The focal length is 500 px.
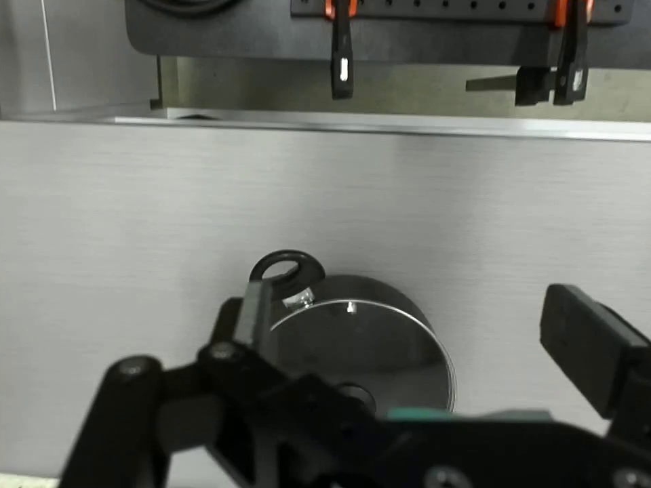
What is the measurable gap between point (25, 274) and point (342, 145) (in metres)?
0.451

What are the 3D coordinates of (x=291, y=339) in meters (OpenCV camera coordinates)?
(-0.038, 0.107, 0.554)

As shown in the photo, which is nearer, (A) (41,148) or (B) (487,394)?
(A) (41,148)

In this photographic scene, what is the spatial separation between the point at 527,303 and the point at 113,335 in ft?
1.832

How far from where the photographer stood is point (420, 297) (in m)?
0.657

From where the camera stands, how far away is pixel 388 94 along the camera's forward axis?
3.912 ft

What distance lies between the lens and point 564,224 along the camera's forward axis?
2.050 ft

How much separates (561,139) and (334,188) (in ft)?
0.895

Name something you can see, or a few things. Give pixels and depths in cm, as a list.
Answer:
- lid (371, 345): 55.6 cm

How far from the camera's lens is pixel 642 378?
0.338 feet

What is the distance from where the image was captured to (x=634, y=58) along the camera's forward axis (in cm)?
51.1

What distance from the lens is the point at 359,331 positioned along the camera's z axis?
21.73 inches

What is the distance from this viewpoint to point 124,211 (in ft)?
2.049

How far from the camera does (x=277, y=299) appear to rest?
538mm

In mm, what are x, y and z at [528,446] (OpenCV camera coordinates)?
(37, 37, 91)

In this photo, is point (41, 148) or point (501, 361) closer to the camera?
point (41, 148)

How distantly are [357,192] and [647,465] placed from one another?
0.546 m

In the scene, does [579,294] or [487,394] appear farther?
[487,394]
